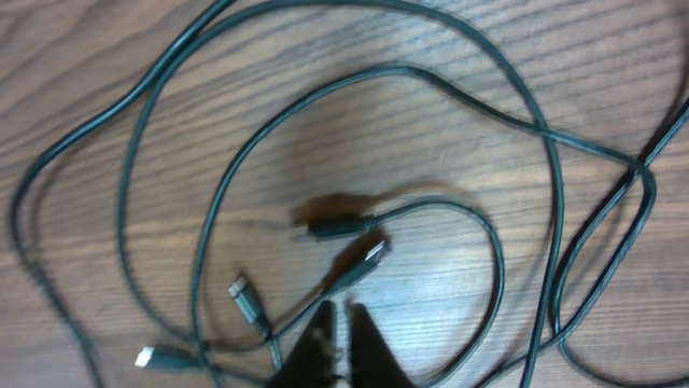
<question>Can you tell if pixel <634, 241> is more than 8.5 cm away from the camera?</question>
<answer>yes</answer>
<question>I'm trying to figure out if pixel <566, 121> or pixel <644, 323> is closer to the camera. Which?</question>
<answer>pixel <566, 121></answer>
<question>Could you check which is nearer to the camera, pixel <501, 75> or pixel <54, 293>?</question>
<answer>pixel <501, 75></answer>
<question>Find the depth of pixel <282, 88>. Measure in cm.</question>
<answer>~17.7 cm</answer>
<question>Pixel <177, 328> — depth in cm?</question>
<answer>~22.9 cm</answer>
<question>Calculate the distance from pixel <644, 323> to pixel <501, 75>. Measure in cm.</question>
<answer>~17.3 cm</answer>
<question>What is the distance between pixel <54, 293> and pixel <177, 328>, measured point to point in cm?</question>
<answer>~8.3 cm</answer>
